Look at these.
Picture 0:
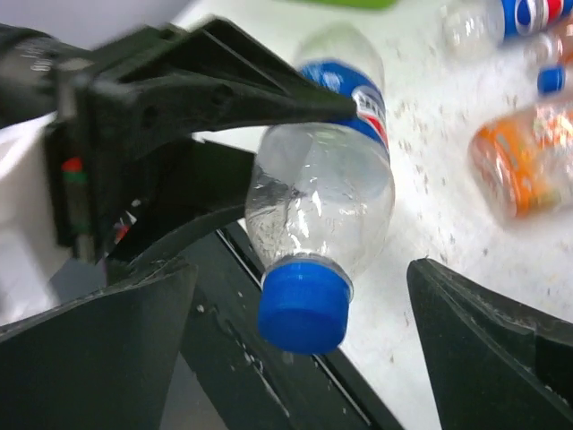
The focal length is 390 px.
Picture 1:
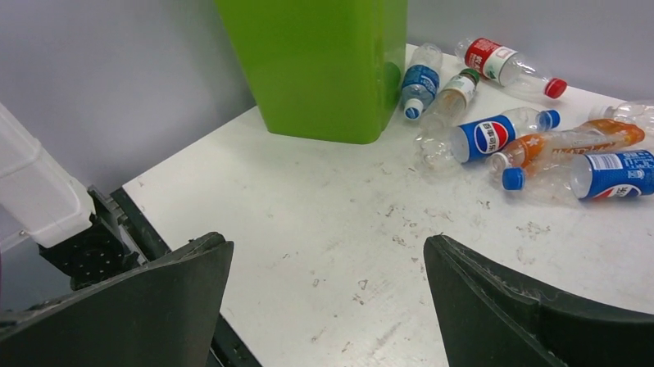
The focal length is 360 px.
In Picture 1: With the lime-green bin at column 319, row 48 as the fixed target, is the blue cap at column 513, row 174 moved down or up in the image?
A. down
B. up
B. up
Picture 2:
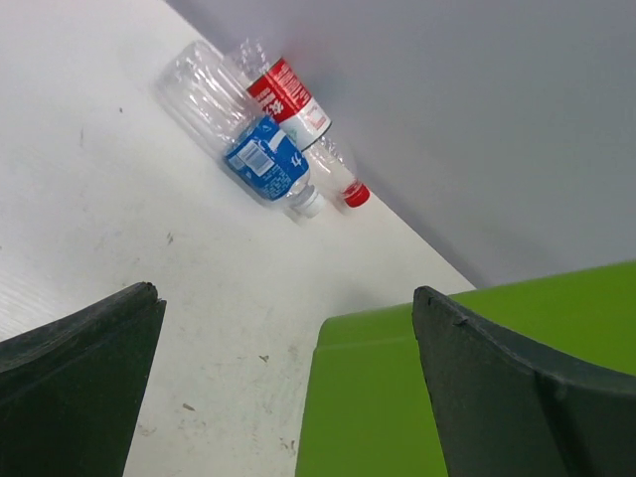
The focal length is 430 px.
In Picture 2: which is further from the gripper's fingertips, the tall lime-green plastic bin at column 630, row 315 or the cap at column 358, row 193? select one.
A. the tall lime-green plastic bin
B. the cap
B. the cap
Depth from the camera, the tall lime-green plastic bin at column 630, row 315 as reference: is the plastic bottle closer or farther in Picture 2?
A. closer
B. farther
B. farther
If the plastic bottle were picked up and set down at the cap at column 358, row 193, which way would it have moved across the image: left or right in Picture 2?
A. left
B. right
B. right
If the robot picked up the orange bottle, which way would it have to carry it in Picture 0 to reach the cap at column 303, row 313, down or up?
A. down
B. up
A. down
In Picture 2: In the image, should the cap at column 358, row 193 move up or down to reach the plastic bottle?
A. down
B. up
B. up
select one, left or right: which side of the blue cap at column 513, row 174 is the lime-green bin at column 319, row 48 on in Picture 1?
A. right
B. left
B. left
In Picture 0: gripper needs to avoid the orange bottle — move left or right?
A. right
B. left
B. left
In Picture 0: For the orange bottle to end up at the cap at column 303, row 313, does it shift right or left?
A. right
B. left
B. left
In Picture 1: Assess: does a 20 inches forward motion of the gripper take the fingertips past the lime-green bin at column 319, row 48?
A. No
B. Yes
B. Yes
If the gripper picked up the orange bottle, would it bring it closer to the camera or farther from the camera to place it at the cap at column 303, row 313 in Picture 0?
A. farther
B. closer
B. closer
